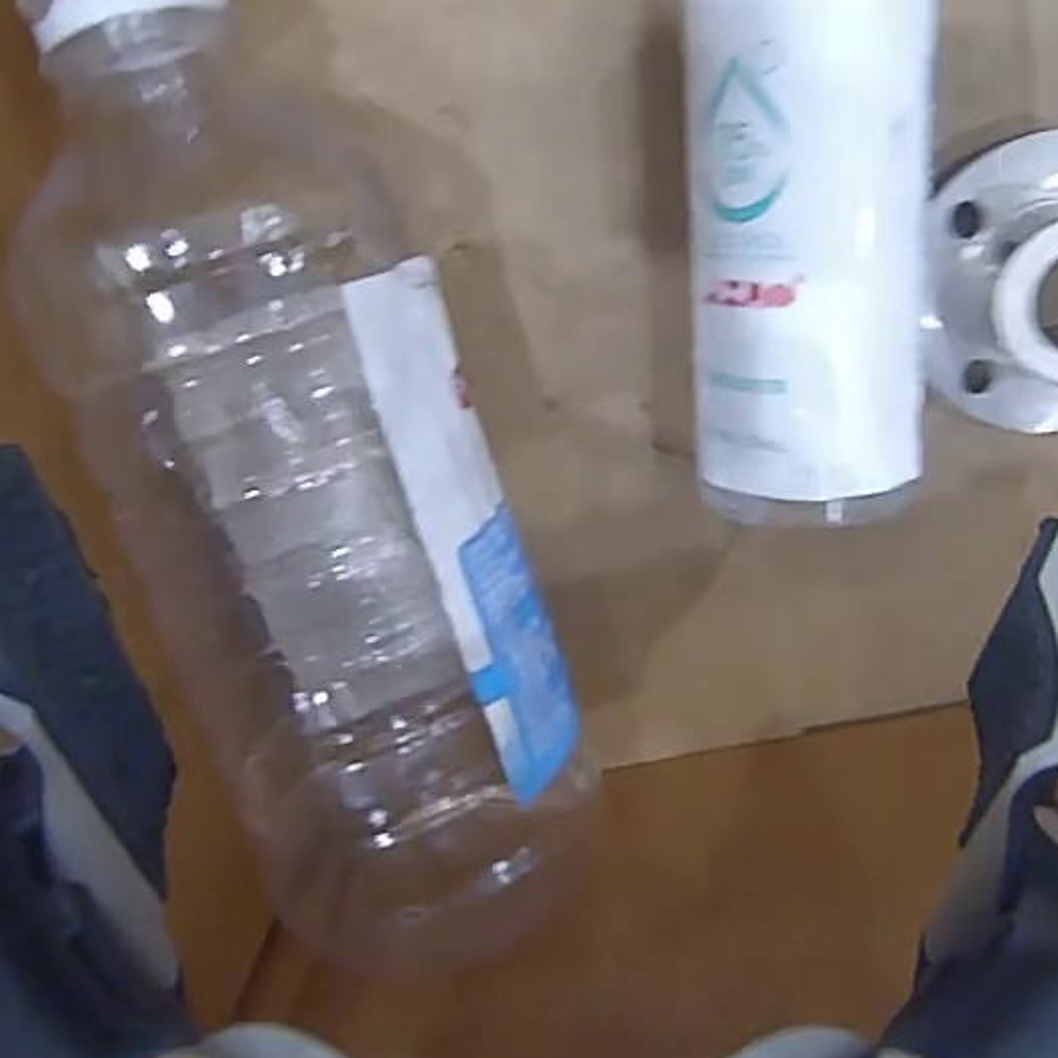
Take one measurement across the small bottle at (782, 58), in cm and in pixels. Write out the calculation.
Physical size ≈ 4.0 cm
Edges: (686, 58), (933, 58)
Size in pixels = 933 − 686 = 247 px
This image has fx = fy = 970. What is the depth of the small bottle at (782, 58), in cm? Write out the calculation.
Distance from the camera = focal length × physical size ÷ size in pixels = 970 × 4.0 ÷ 247 = 15.7 cm
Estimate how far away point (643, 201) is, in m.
0.185
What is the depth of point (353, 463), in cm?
14.9
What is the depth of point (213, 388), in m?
0.142
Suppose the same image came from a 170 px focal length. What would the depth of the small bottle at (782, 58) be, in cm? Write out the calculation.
Distance from the camera = focal length × physical size ÷ size in pixels = 170 × 4.0 ÷ 247 = 2.8 cm
